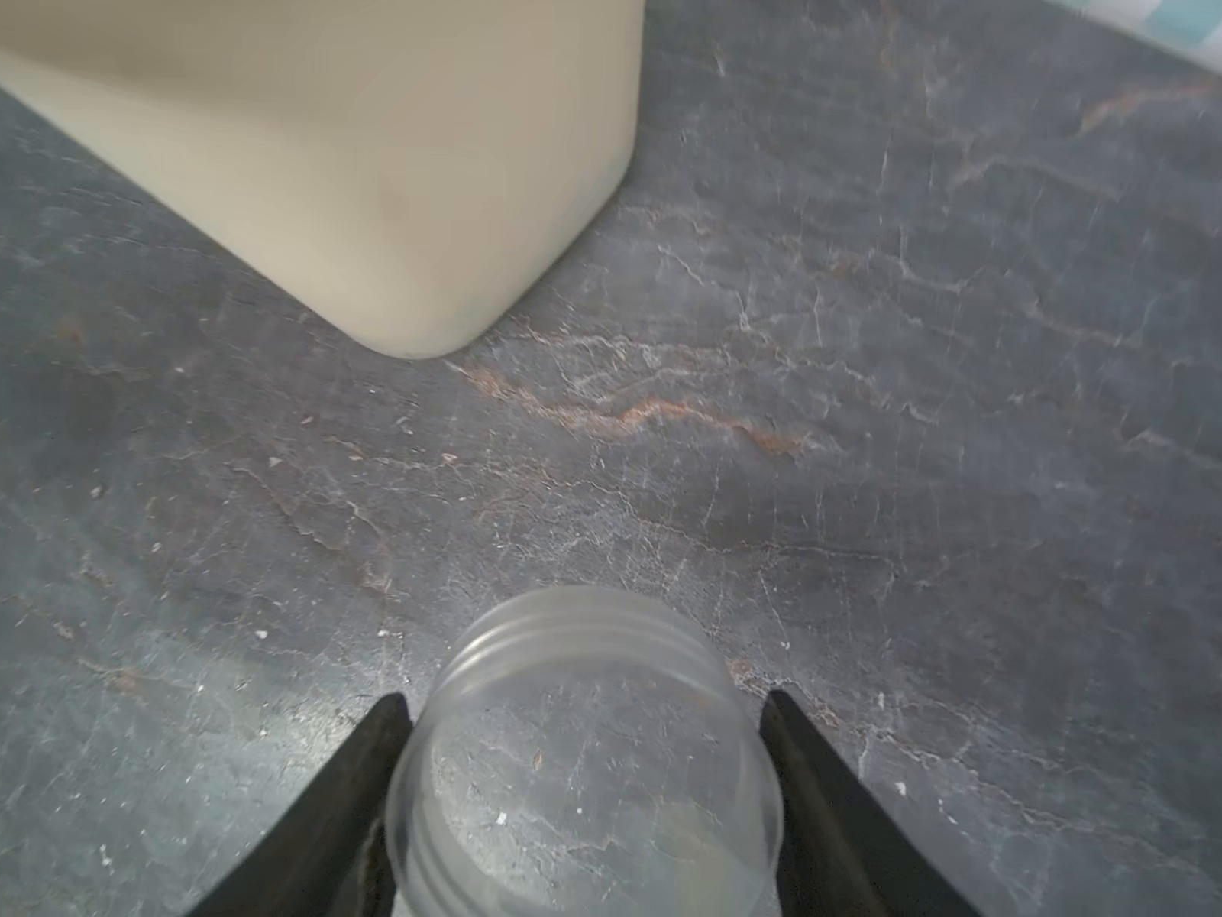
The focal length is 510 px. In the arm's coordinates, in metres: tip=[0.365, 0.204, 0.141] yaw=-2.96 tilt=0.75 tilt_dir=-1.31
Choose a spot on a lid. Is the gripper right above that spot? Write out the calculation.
Lid: pixel (581, 793)
Where the gripper would land: (592, 737)
Offset right in the image ≈ -0.001 m
Offset up in the image ≈ -0.004 m
Image right, in the arm's axes = (cos(yaw), sin(yaw)) = (cos(-2.96), sin(-2.96)) = (-0.984, -0.181)
Image up, in the arm's axes = (-sin(yaw), cos(yaw)) = (0.181, -0.984)
Move = offset right × image right + offset up × image up = -0.001 × (-0.984, -0.181) + (-0.004) × (0.181, -0.984) = (0.000, 0.004) m
Goal = tip + move = (0.365, 0.204) + (0.000, 0.004) = (0.365, 0.208) m
Length of the move = √(0.000² + 0.004²) = 0.004 m
Lined up (within 0.02 m)? 0.004 < 0.02, so yes
